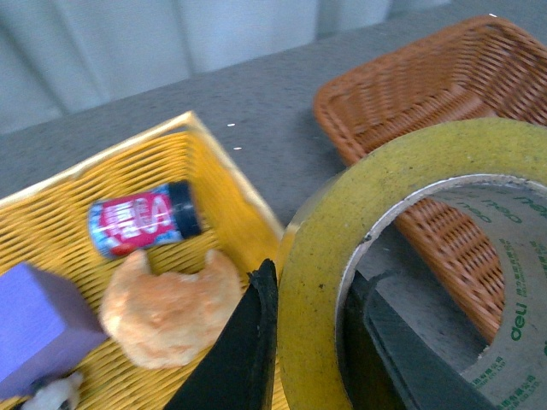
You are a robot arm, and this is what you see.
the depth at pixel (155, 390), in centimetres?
24.3 centimetres.
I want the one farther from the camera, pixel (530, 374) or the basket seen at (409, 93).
The basket seen at (409, 93).
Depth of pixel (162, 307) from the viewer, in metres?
0.221 metres.
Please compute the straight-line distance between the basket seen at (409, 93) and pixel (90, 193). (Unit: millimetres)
321 millimetres.
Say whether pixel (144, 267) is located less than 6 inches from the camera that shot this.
No.
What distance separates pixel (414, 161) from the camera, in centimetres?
8.7 centimetres.
